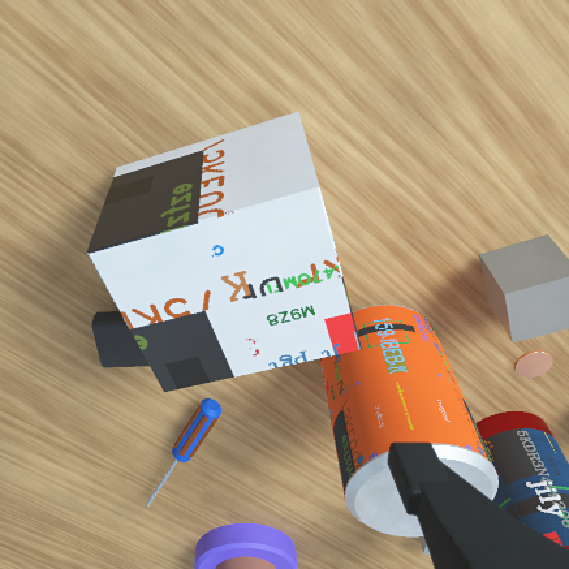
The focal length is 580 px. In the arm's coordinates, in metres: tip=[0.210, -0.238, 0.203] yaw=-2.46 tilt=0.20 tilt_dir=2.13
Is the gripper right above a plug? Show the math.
Plug: at (116, 341)
Going straight down, the gripper lands at: (198, 130)
Offset right in the picture ≈ -0.052 m
Offset up in the picture ≈ -0.133 m
Picture right, in the arm's axes = (cos(yaw), sin(yaw)) = (cos(-2.46), sin(-2.46)) = (-0.777, -0.630)
Picture up, in the arm's axes = (-sin(yaw), cos(yaw)) = (0.630, -0.777)
Move = offset right × picture right + offset up × picture up = -0.052 × (-0.777, -0.630) + (-0.133) × (0.630, -0.777) = (-0.043, 0.136) m
Target = tip + move = (0.210, -0.238) + (-0.043, 0.136) = (0.167, -0.102) m
Distance to move = √((-0.043)² + 0.136²) = 0.143 m
Lined up (within 0.02 m)? 0.143 ≥ 0.02, so no
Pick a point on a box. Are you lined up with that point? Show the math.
Box: at (224, 257)
Going straight down, the gripper lands at: (198, 130)
Offset right in the picture ≈ 0.014 m
Offset up in the picture ≈ -0.021 m
Picture right, in the arm's axes = (cos(yaw), sin(yaw)) = (cos(-2.46), sin(-2.46)) = (-0.777, -0.630)
Picture up, in the arm's axes = (-sin(yaw), cos(yaw)) = (0.630, -0.777)
Move = offset right × picture right + offset up × picture up = 0.014 × (-0.777, -0.630) + (-0.021) × (0.630, -0.777) = (-0.024, 0.007) m
Target = tip + move = (0.210, -0.238) + (-0.024, 0.007) = (0.186, -0.231) m
Distance to move = √((-0.024)² + 0.007²) = 0.025 m
Lined up (within 0.02 m)? 0.025 ≥ 0.02, so no
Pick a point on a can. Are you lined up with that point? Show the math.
Can: at (397, 408)
Going straight down, the gripper lands at: (198, 130)
Offset right in the picture ≈ 0.102 m
Offset up in the picture ≈ -0.110 m
Picture right, in the arm's axes = (cos(yaw), sin(yaw)) = (cos(-2.46), sin(-2.46)) = (-0.777, -0.630)
Picture up, in the arm's axes = (-sin(yaw), cos(yaw)) = (0.630, -0.777)
Move = offset right × picture right + offset up × picture up = 0.102 × (-0.777, -0.630) + (-0.110) × (0.630, -0.777) = (-0.149, 0.021) m
Target = tip + move = (0.210, -0.238) + (-0.149, 0.021) = (0.061, -0.217) m
Distance to move = √((-0.149)² + 0.021²) = 0.150 m
Lined up (within 0.02 m)? 0.150 ≥ 0.02, so no
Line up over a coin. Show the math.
Coin: at (533, 363)
Going straight down, the gripper lands at: (198, 130)
Offset right in the picture ≈ 0.217 m
Offset up in the picture ≈ -0.156 m
Picture right, in the arm's axes = (cos(yaw), sin(yaw)) = (cos(-2.46), sin(-2.46)) = (-0.777, -0.630)
Picture up, in the arm's axes = (-sin(yaw), cos(yaw)) = (0.630, -0.777)
Move = offset right × picture right + offset up × picture up = 0.217 × (-0.777, -0.630) + (-0.156) × (0.630, -0.777) = (-0.267, -0.015) m
Target = tip + move = (0.210, -0.238) + (-0.267, -0.015) = (-0.057, -0.253) m
Distance to move = √((-0.267)² + (-0.015)²) = 0.267 m
Lined up already (within 0.02 m)? 0.267 ≥ 0.02, so no
